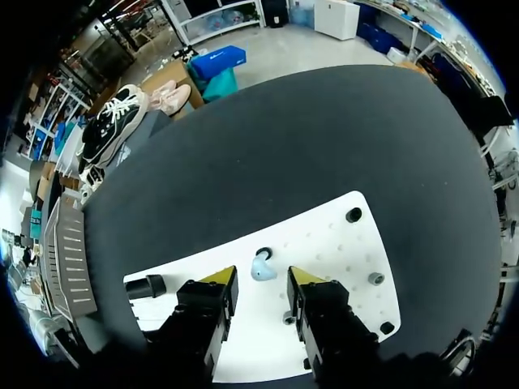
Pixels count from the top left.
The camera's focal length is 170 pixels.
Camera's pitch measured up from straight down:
19°
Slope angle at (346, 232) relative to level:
1°
